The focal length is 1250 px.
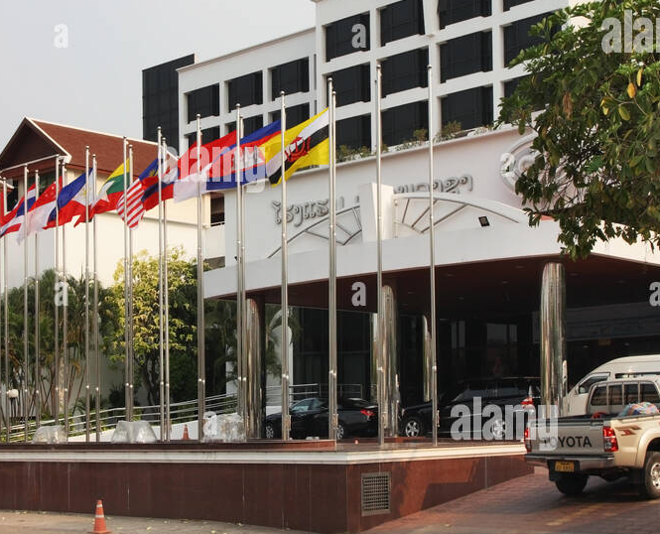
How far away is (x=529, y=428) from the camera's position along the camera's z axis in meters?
26.3

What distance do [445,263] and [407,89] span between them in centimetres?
2590

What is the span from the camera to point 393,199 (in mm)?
36127

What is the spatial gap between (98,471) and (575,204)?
11.6 m

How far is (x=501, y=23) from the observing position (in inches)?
2117

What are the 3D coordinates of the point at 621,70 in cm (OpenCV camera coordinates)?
(348, -235, 1526)

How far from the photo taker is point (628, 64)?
15.5 m

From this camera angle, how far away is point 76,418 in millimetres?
47064

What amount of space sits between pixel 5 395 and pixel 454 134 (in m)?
18.6

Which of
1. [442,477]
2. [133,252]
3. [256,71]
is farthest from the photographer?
[256,71]

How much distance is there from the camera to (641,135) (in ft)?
48.7

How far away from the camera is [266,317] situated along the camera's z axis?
46.0m

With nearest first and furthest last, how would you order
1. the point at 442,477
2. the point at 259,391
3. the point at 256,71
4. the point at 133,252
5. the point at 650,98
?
1. the point at 650,98
2. the point at 442,477
3. the point at 259,391
4. the point at 133,252
5. the point at 256,71

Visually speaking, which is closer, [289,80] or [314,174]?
[314,174]

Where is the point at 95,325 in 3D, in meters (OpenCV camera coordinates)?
(-5.45, 1.36, 28.87)

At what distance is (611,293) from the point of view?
4034cm

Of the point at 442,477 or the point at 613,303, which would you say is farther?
the point at 613,303

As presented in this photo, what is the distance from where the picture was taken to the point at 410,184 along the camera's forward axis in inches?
1570

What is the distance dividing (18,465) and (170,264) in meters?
24.9

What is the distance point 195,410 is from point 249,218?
7.40 m

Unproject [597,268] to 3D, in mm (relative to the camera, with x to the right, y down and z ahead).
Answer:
(7050, 22, 33915)

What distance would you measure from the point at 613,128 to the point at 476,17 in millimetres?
40997

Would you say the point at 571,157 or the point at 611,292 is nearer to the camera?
the point at 571,157
